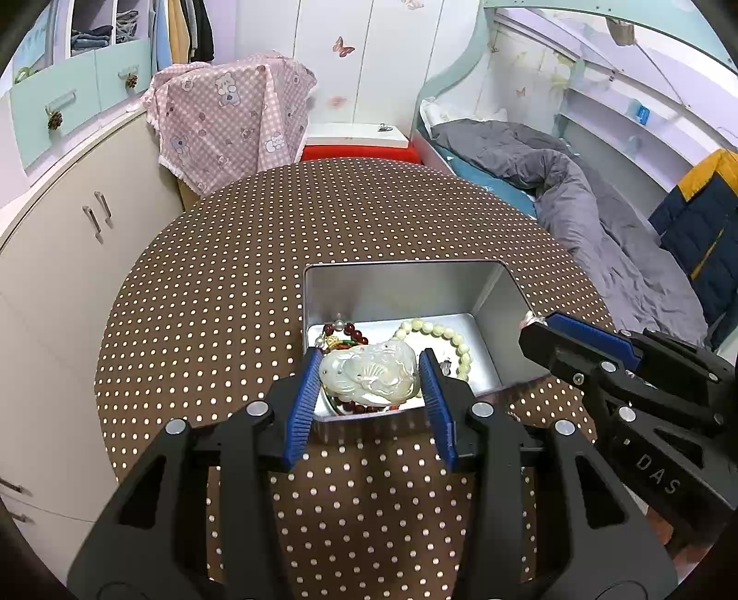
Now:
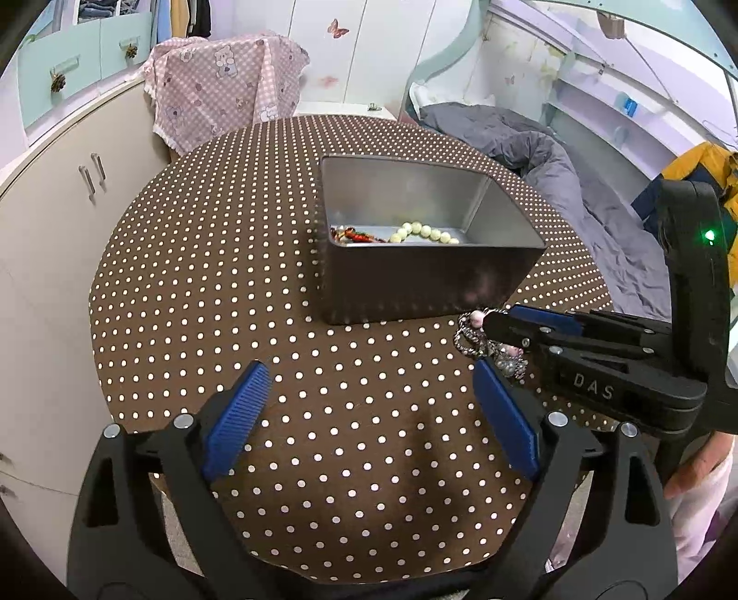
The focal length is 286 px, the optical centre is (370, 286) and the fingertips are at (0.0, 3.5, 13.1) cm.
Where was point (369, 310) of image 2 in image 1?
[361, 437]
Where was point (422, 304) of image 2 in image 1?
[420, 423]
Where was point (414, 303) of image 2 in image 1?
[411, 423]
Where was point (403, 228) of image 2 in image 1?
[401, 329]
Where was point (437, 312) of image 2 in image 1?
[433, 427]
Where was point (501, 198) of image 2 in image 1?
[512, 290]
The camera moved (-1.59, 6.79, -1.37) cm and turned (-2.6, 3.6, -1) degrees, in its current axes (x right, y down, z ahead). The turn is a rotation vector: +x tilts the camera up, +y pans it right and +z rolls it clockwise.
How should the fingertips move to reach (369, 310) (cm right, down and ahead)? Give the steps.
In image 1: (361, 437)
Lens distortion: too large to triangulate
Depth: about 17.0 cm
Right of the camera = (x - centre x) * depth / focal length = (369 - 370) * 17.0 / 286 = -0.1 cm
Down from the camera = (y - centre y) * depth / focal length = (310 - 286) * 17.0 / 286 = 1.4 cm
Offset = (right, down, depth) - fingertips = (-0.1, 1.4, 17.0) - (0.0, 3.5, 13.1) = (-0.1, -2.1, 3.9) cm
Between the fingers? no
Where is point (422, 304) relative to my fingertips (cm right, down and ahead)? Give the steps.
In image 1: (420, 423)
Lens distortion: too large to triangulate
Depth: about 17.6 cm
Right of the camera = (x - centre x) * depth / focal length = (422 - 370) * 17.6 / 286 = 3.2 cm
Down from the camera = (y - centre y) * depth / focal length = (304 - 286) * 17.6 / 286 = 1.1 cm
Offset = (right, down, depth) - fingertips = (3.2, 1.1, 17.6) - (0.0, 3.5, 13.1) = (3.2, -2.4, 4.5) cm
Between the fingers? no
